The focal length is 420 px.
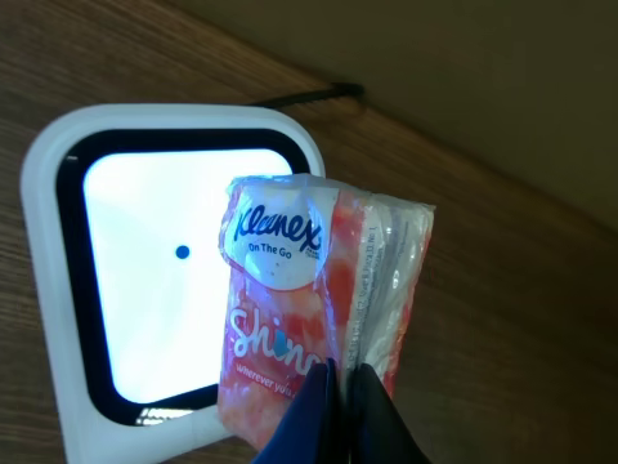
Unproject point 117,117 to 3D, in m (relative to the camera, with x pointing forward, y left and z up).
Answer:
(0.118, 0.052, 0.031)

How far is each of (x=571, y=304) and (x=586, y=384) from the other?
0.060 meters

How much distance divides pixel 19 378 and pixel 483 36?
259 millimetres

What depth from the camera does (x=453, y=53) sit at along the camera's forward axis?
0.728 ft

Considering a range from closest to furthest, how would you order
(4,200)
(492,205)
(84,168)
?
(84,168) < (4,200) < (492,205)

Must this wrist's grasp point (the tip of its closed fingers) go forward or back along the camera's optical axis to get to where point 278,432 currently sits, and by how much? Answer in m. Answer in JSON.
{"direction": "back", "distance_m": 0.031}

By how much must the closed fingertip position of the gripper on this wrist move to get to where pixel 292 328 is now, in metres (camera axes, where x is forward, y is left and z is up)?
(0.003, 0.011, 0.012)

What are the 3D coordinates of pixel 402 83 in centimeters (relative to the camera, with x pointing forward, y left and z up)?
(25.1, -5.7, 9.1)

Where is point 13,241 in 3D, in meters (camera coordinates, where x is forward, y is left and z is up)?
(0.181, 0.121, -0.004)

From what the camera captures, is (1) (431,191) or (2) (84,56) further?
(1) (431,191)

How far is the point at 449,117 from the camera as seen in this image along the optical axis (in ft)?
0.888

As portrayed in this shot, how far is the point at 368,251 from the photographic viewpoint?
8.7 centimetres

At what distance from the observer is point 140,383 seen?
0.413 feet

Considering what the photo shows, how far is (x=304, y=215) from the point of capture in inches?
3.79

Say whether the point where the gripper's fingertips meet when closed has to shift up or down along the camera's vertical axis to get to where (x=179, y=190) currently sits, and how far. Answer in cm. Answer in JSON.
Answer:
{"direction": "up", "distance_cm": 4.7}

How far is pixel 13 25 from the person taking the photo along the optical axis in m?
0.202

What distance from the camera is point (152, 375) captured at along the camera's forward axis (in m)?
0.127

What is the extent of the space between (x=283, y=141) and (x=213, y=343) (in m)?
0.069

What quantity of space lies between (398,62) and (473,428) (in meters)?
0.224

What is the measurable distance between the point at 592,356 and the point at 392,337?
301 millimetres

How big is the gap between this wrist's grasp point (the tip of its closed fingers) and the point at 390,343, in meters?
0.015

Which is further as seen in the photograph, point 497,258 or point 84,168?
point 497,258

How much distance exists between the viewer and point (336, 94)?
9.95 inches

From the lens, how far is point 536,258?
12.05 inches

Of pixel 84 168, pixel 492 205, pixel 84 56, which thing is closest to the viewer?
pixel 84 168

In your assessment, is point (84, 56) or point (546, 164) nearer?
point (84, 56)

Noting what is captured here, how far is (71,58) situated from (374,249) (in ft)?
0.643
